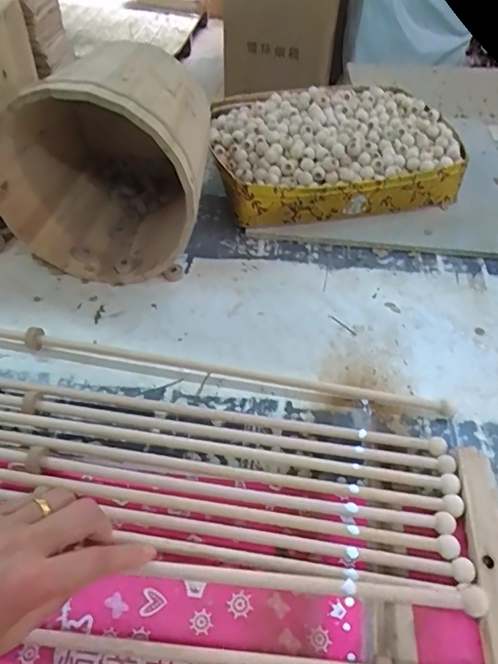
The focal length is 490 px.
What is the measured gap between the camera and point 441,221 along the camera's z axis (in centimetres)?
69.6

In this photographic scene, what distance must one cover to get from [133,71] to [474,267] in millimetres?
486

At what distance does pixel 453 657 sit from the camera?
1.170 feet

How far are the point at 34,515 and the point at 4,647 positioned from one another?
0.075 metres

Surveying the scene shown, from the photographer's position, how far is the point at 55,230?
621mm

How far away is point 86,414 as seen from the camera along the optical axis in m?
0.483

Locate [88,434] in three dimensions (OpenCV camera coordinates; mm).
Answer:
(-156, 99, 471)

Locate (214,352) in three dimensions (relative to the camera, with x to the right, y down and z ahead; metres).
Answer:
(-0.039, 0.023, 0.546)

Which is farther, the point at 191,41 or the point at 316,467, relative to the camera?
the point at 191,41

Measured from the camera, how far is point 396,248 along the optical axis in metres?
0.666

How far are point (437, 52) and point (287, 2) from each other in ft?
1.933

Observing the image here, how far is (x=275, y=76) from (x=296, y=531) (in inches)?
77.73

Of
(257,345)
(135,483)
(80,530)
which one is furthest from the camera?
(257,345)

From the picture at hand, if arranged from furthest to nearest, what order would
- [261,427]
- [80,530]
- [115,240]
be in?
[115,240], [261,427], [80,530]

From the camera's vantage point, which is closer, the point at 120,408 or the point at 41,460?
the point at 41,460

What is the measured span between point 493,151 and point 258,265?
0.492m

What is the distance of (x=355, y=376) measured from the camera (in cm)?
52.9

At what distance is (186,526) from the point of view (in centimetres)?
41.5

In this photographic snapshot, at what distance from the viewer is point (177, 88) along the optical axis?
22.55 inches

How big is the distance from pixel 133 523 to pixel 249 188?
0.425 m

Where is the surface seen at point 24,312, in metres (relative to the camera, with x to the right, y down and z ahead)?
(-0.266, -0.023, 0.573)

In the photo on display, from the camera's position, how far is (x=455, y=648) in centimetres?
36.0

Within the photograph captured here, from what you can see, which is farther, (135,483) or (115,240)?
(115,240)
